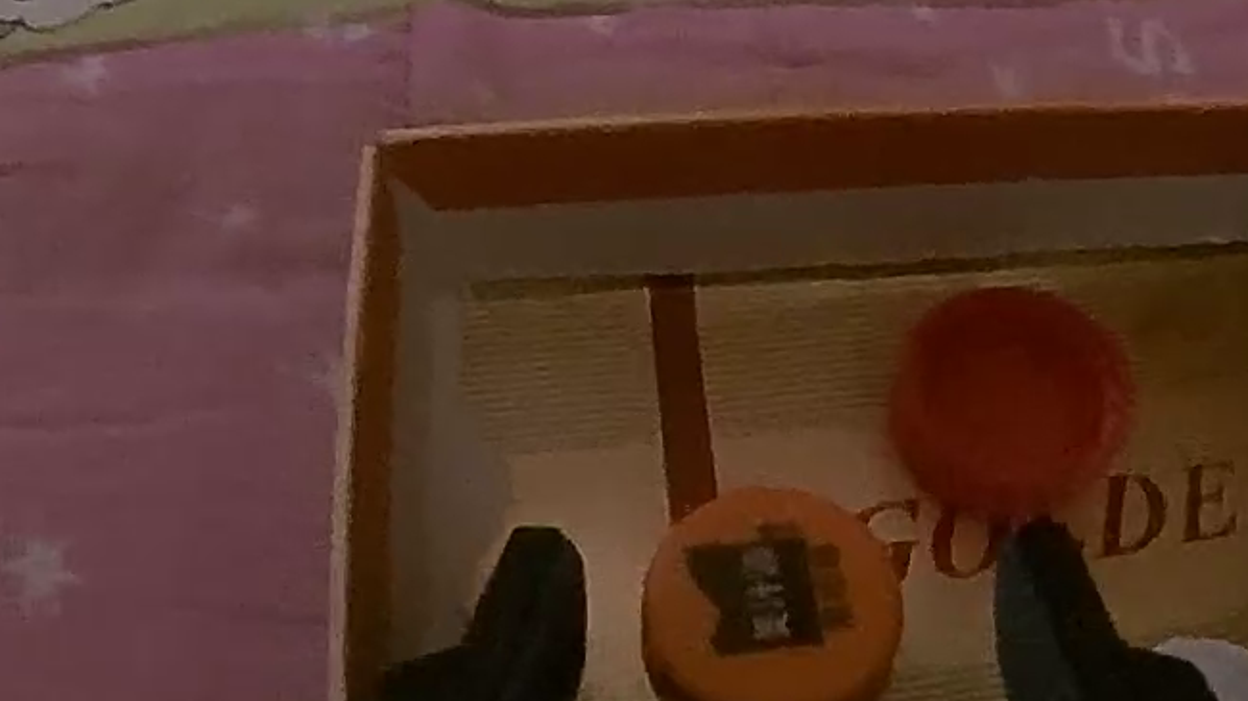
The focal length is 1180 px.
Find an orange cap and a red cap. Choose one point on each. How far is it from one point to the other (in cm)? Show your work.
Orange cap: pixel (765, 594), depth ≈ 12.6 cm
Red cap: pixel (1008, 404), depth ≈ 15.0 cm
Offset in the image plane ≈ 3.6 cm
Depth offset = 15.0 - 12.6 = 2.4 cm
Distance = sqrt(offset in the image plane^2 + depth offset^2) = sqrt(3.6^2 + 2.4^2) = 4.3 cm
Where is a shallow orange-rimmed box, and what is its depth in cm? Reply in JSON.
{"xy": [603, 327], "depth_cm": 15.9}
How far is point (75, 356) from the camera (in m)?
0.147
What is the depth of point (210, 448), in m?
0.143
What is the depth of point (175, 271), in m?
0.158
